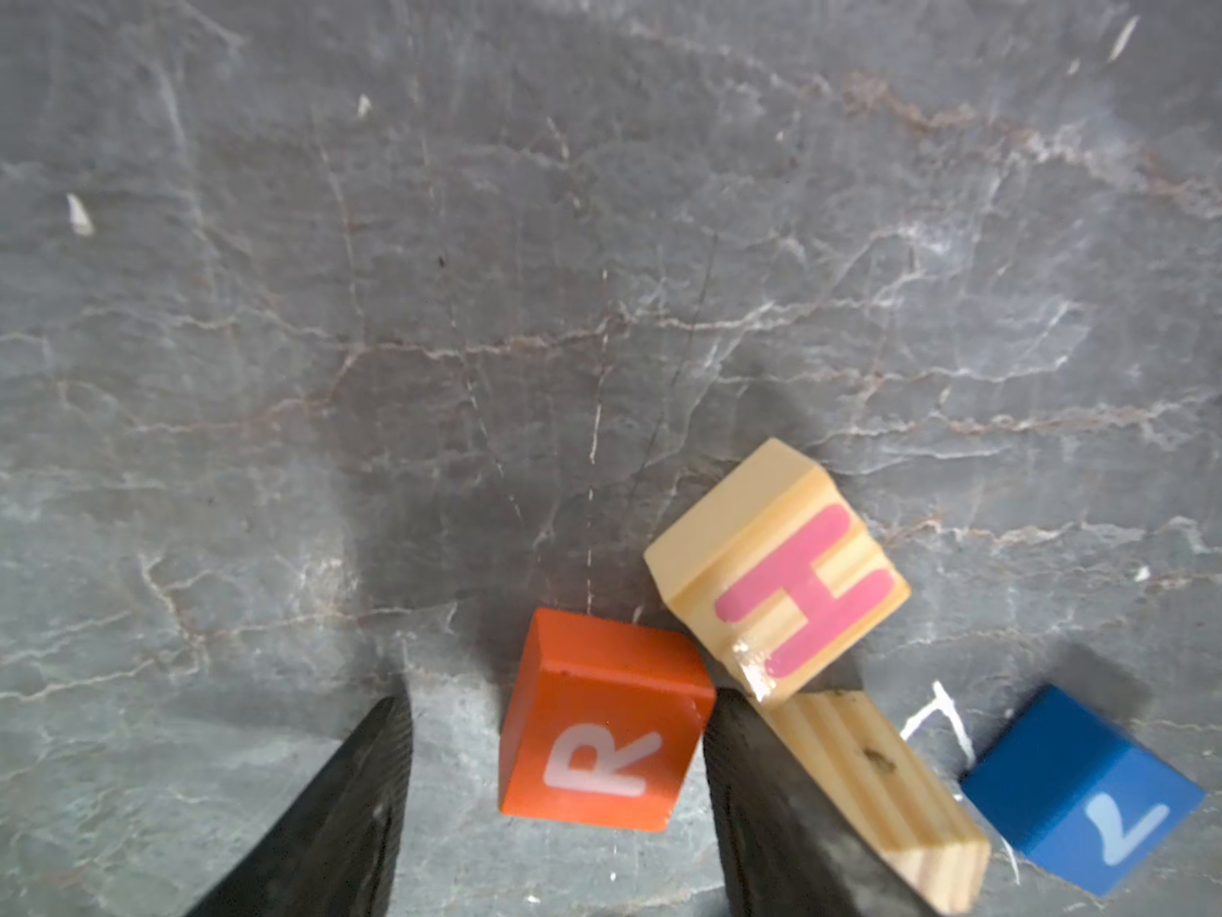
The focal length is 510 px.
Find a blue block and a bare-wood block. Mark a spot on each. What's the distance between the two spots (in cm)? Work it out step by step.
Blue block: at (1079, 790), depth ≈ 10.0 cm
Bare-wood block: at (874, 786), depth ≈ 8.5 cm
Gap across the image ≈ 5.0 cm
Depth gap = 10.0 − 8.5 = 1.5 cm
Straight-line distance = √(gap across the image² + depth gap²) = √(5.0² + 1.5²) = 5.2 cm
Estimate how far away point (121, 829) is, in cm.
9.6
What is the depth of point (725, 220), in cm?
7.8
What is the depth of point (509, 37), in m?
0.069
